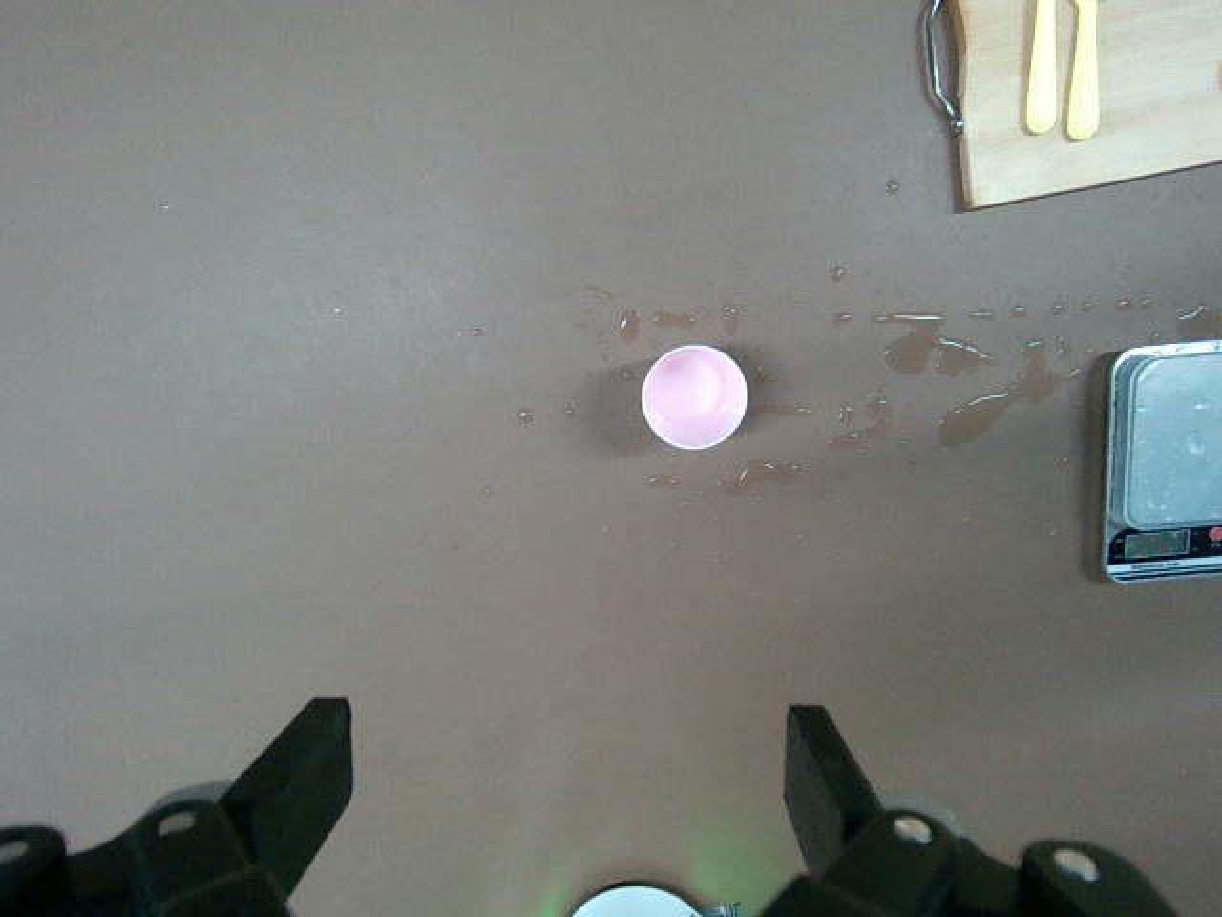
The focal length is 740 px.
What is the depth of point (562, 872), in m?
0.729
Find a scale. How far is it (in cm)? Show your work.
Position in the image: (1165, 400)
Edge pixels: (1161, 346), (1161, 577)
Apparent span = 577 - 346 = 231 px
Actual span ≈ 20.1 cm
Distance = focal length × actual span / apparent span = 740 × 20.1 / 231 = 64.4 cm
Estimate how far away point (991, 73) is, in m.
0.559
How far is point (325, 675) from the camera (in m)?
0.683
